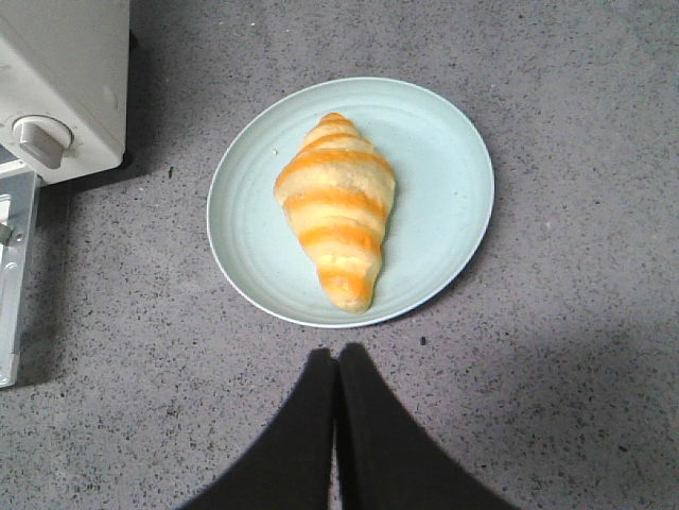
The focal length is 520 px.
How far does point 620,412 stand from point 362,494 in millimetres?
272

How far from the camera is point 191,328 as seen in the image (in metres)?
0.36

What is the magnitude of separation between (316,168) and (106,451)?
224 mm

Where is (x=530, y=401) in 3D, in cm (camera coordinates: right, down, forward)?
(10.6, 8.9, 29.6)

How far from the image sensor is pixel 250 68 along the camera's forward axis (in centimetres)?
46.8

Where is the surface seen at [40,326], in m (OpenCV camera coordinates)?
(-0.223, 0.061, 0.386)

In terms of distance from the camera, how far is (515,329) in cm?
31.6

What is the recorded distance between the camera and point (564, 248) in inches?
13.09

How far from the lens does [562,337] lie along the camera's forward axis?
30.8 cm

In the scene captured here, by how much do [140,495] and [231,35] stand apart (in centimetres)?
39.2

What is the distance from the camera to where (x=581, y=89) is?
15.16 inches

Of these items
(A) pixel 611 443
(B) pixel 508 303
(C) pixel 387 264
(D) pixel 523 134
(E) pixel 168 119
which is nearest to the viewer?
(A) pixel 611 443

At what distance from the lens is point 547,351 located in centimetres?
30.6

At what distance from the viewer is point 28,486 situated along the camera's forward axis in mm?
332

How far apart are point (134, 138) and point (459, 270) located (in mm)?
311

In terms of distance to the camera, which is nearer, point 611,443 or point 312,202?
point 611,443

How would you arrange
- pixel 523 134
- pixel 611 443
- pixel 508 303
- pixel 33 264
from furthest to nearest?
pixel 33 264, pixel 523 134, pixel 508 303, pixel 611 443

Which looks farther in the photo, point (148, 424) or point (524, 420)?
point (148, 424)

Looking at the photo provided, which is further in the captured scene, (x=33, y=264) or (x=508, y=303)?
(x=33, y=264)

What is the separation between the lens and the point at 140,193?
16.77 inches

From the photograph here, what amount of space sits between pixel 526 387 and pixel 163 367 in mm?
232

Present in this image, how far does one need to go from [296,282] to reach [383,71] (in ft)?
0.65

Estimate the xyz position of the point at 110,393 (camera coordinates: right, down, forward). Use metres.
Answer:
(-0.155, 0.100, 0.350)
